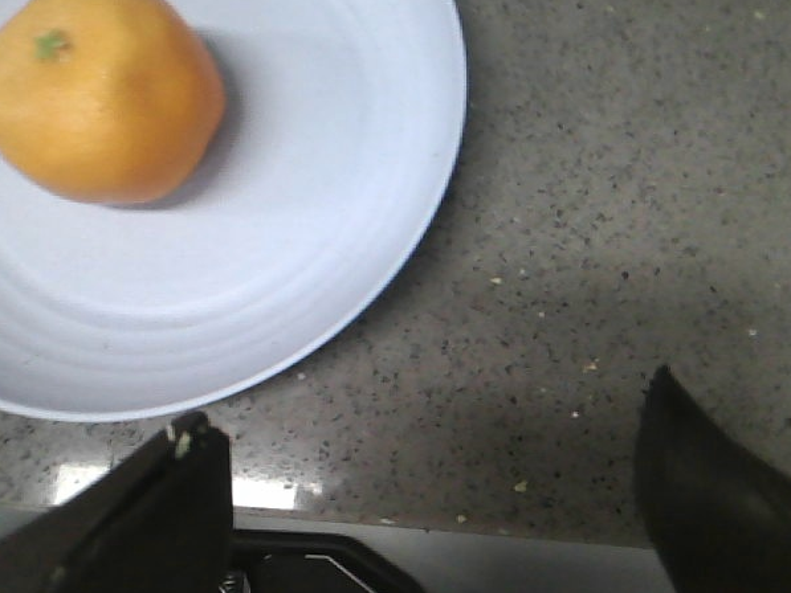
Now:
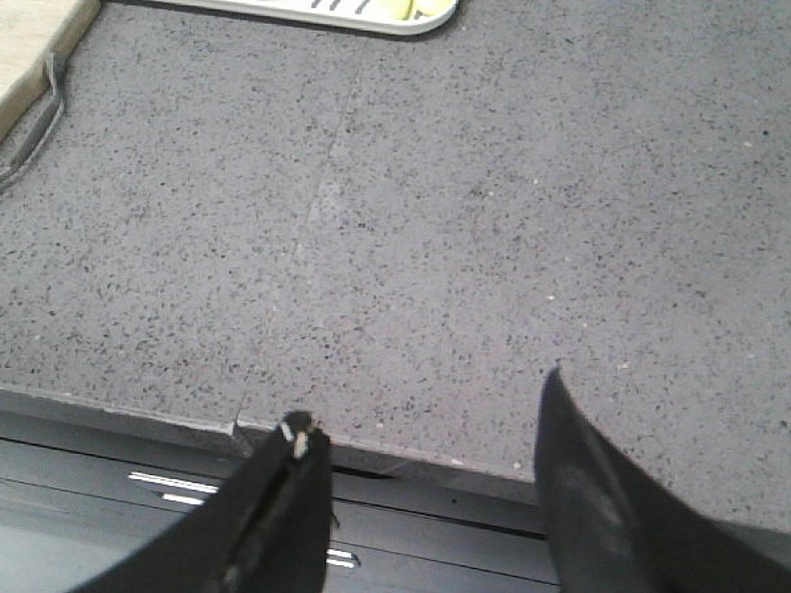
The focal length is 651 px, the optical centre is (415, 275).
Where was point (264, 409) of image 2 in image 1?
hidden
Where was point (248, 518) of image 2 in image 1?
on the gripper
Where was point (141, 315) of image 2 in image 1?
out of view
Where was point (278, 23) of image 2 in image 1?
out of view
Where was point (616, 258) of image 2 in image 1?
[579, 213]
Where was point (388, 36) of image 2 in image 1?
out of view
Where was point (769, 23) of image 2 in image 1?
out of view
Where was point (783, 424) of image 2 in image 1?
[790, 423]
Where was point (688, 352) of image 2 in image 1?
[673, 338]
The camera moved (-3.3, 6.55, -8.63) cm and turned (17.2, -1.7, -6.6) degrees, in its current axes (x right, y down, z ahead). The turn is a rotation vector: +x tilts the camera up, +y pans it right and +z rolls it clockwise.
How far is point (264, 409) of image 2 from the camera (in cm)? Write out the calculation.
Match in image 1: hidden, so can't triangulate
Depth ≈ 28.4 cm
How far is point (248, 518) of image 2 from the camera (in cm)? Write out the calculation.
Match in image 1: it moves with the camera, so can't triangulate
Depth ≈ 7.9 cm
